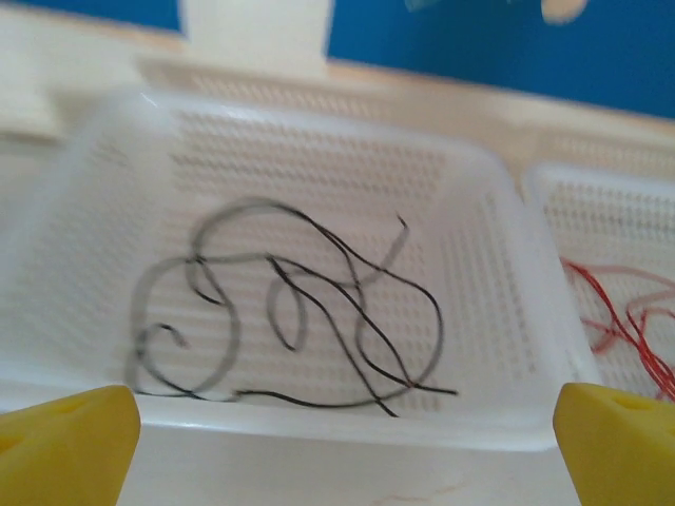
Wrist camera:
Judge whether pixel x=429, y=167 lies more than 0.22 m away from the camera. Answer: Yes.
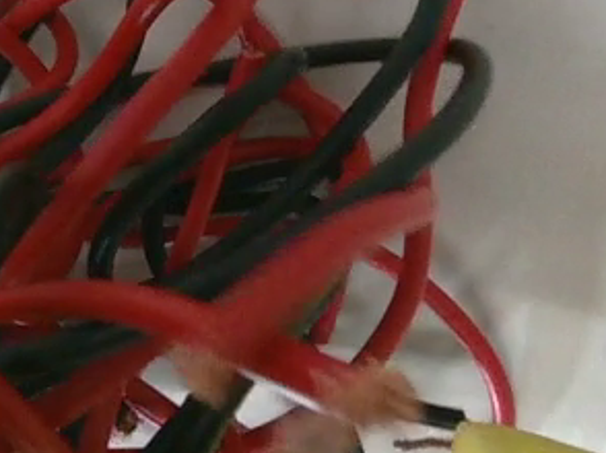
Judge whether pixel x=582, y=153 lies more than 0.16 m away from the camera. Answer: No.
